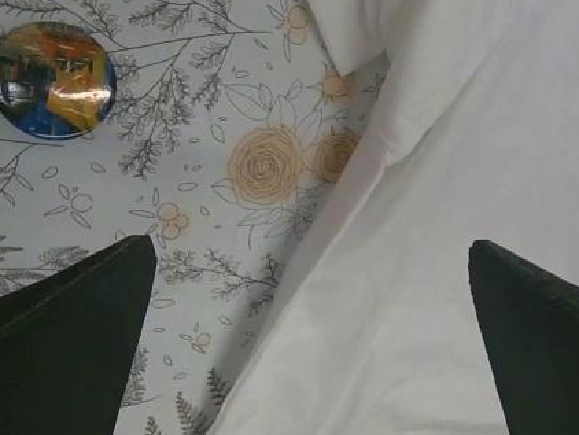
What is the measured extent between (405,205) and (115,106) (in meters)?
0.169

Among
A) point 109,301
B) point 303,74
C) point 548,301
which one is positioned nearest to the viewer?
point 548,301

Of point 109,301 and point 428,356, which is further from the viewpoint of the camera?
point 428,356

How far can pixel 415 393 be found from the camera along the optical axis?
1.225 ft

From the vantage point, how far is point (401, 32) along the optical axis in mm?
241

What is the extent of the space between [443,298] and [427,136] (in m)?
0.116

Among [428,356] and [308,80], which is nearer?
[308,80]

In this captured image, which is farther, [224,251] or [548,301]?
[224,251]

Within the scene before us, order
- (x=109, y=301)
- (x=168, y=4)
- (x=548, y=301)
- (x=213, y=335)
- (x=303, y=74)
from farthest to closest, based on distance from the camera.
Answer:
(x=213, y=335)
(x=303, y=74)
(x=168, y=4)
(x=109, y=301)
(x=548, y=301)

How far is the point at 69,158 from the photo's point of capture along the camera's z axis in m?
0.218

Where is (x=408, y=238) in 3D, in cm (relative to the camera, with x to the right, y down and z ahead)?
(7.1, 1.2, 32.0)

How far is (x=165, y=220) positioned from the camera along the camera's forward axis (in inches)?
9.69

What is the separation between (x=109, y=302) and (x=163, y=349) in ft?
0.507

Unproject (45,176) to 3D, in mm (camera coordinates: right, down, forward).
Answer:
(-96, -16, 216)

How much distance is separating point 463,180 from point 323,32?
0.137m

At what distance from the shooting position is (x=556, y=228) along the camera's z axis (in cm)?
39.6

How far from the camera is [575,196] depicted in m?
0.395

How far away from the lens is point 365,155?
0.275 metres

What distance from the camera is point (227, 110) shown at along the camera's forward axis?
0.797 feet

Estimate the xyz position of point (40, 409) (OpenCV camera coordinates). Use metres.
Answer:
(-0.041, 0.032, 0.093)

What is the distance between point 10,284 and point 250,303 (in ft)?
0.367

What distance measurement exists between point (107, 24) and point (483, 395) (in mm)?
371

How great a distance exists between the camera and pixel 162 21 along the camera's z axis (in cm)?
21.7
